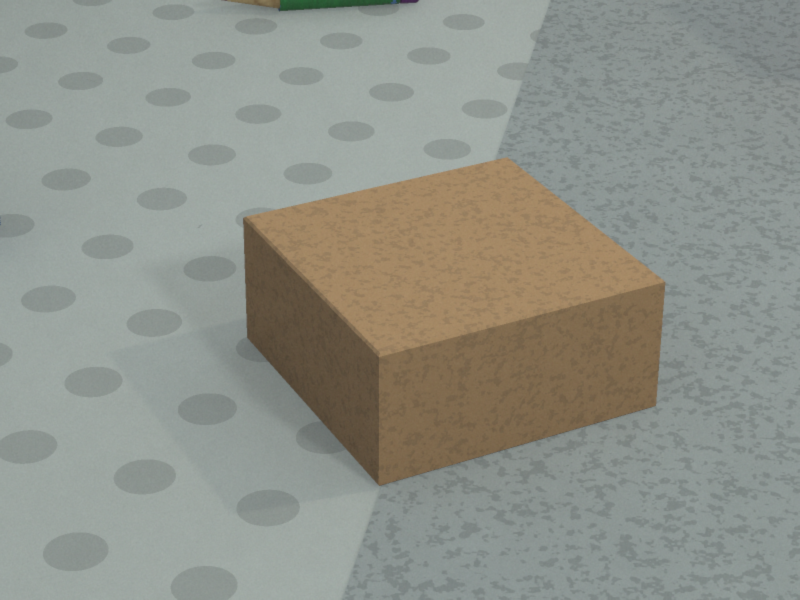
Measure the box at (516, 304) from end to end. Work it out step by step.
True size: about 13.5 cm
Endpoints: (268, 361), (654, 273)
Size in pixels = sqrt((654 - 268)^2 + (361 - 273)^2) = 396 px
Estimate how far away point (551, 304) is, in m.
0.681
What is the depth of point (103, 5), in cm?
102.3
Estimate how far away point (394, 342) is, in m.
0.660
